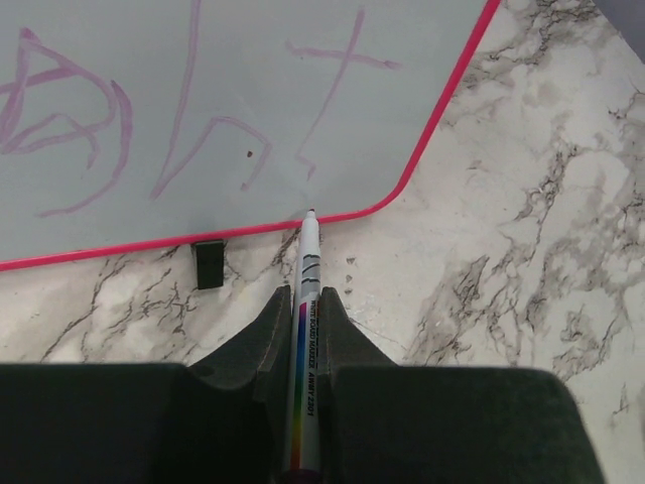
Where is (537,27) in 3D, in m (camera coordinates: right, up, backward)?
(0.186, 0.193, -0.344)

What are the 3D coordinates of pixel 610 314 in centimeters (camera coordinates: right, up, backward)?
(21.5, -5.1, -29.5)

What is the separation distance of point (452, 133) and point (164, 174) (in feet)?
0.690

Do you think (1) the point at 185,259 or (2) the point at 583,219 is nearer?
(1) the point at 185,259

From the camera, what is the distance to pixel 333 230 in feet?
0.785

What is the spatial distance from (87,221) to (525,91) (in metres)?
0.328

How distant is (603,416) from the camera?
27.2 cm

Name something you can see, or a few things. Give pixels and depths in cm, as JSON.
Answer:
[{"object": "white striped marker", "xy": [307, 253], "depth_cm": 16.1}, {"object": "pink-framed whiteboard", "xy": [423, 101], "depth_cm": 16.5}]

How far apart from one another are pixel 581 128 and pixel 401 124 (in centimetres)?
24.8

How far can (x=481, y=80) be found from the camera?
307mm

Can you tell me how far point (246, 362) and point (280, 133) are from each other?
101 millimetres

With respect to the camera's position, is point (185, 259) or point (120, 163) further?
point (185, 259)

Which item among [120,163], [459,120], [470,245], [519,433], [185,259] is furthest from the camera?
[459,120]

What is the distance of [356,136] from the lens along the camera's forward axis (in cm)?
17.0

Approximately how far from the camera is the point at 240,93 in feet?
0.440

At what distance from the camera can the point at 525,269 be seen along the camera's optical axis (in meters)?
0.279

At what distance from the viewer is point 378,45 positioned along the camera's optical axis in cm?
13.7

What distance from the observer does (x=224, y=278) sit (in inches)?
8.37
